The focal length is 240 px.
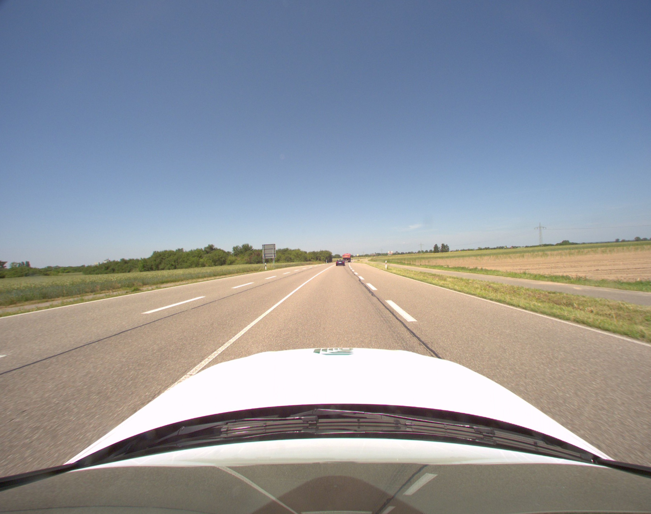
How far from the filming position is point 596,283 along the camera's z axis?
11231mm

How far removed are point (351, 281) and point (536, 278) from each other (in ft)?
36.8

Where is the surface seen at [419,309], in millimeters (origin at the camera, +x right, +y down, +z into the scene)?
(2625, 1563, 7176)

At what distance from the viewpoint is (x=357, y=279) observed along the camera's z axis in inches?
676

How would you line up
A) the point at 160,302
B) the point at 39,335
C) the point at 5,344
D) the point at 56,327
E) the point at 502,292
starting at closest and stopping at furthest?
the point at 5,344, the point at 39,335, the point at 56,327, the point at 160,302, the point at 502,292

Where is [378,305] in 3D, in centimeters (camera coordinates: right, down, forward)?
(157, 159, 787)

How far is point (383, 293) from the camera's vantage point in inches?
415

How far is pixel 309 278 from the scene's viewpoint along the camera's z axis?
18518 millimetres

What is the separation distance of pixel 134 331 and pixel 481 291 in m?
12.6

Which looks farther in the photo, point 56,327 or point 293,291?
point 293,291

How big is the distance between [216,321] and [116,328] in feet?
7.10

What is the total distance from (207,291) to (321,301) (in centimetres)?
664

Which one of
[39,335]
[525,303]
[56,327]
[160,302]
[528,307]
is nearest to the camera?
[39,335]

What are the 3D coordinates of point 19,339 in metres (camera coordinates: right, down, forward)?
(-6.21, 1.66, 4.87)

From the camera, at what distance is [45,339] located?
4841 millimetres

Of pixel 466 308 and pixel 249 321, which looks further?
pixel 466 308

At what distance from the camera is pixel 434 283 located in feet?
46.3

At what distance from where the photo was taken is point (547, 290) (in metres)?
9.92

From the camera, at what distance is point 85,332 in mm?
5286

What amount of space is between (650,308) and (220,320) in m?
11.2

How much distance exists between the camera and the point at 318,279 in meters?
17.8

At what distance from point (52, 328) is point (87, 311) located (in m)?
2.15
